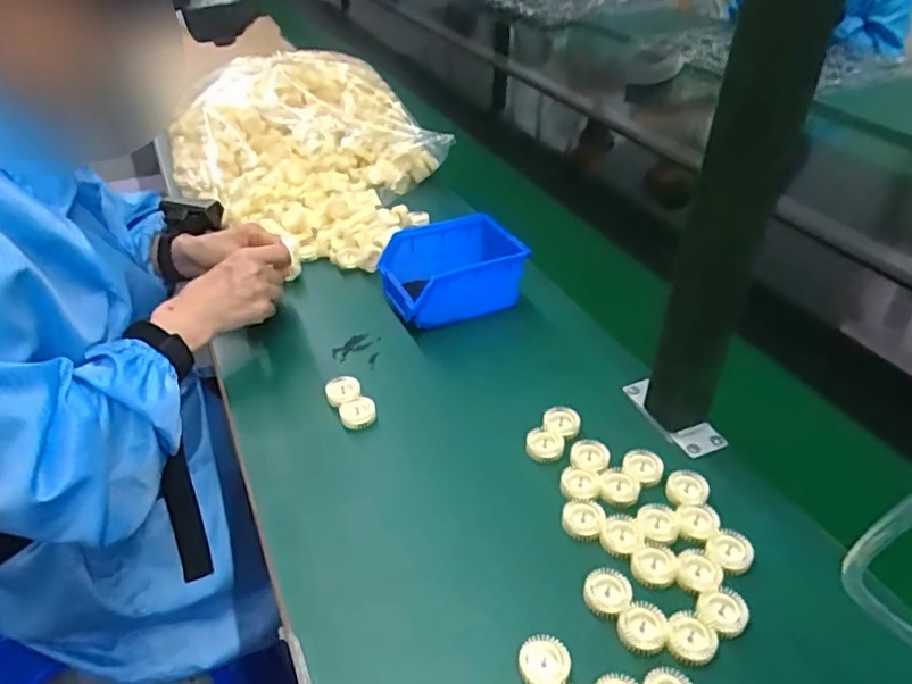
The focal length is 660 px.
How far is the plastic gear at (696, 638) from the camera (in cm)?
42.8
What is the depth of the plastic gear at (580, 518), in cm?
50.3
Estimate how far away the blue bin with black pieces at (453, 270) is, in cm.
73.6
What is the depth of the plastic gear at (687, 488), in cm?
52.5
